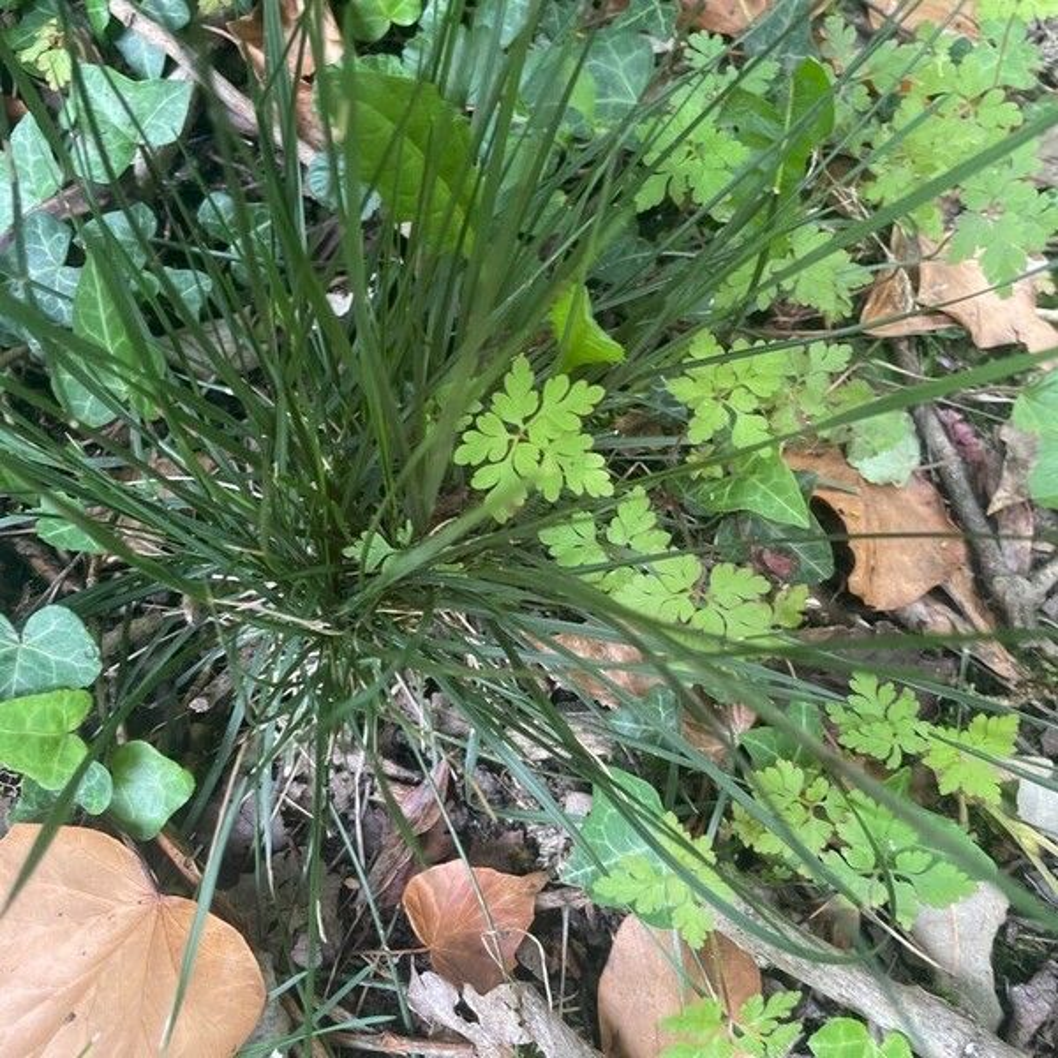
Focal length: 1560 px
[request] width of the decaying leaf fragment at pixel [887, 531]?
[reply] 4.7 centimeters
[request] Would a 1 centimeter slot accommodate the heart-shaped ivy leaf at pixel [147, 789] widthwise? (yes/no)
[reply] no
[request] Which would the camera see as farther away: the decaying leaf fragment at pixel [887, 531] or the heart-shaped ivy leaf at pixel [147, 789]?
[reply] the decaying leaf fragment
